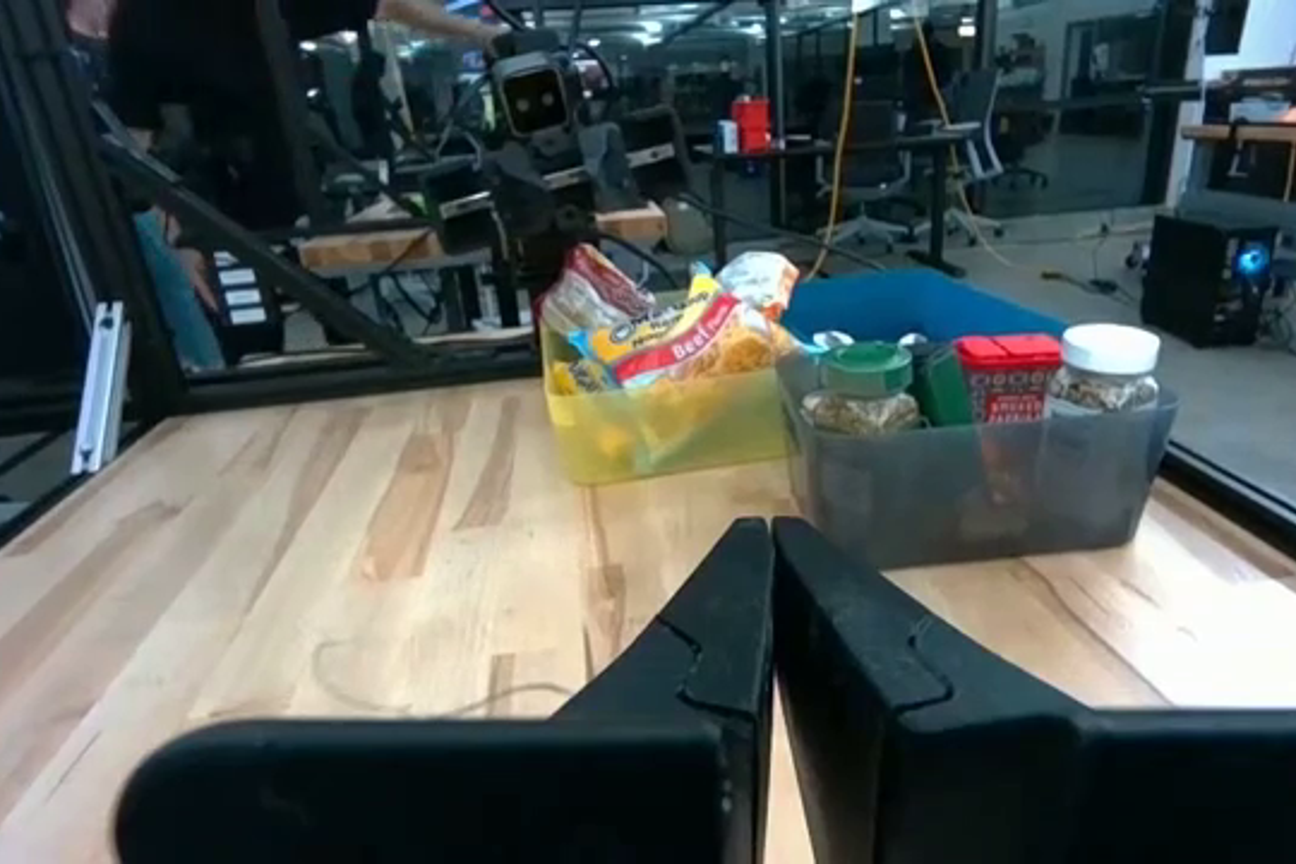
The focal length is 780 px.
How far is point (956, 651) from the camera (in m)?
0.07
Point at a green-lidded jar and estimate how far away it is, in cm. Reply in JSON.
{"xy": [860, 404], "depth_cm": 38.0}
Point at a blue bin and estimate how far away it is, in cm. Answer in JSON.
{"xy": [891, 303], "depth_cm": 76.6}
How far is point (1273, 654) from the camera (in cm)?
33.0
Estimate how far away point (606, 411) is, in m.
0.50
